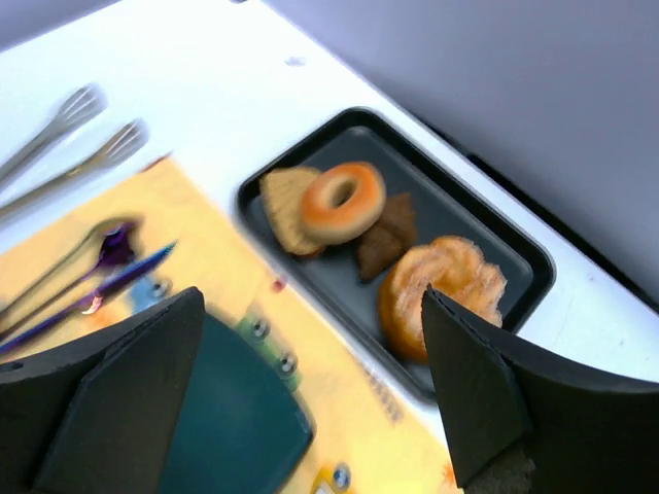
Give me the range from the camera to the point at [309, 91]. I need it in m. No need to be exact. 0.58 m.
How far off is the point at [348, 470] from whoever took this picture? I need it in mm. 381 mm.
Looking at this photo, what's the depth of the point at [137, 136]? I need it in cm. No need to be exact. 51 cm.
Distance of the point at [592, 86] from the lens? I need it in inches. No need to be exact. 16 in.
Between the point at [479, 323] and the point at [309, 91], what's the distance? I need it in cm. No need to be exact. 54 cm.
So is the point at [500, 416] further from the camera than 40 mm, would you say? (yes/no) Yes.
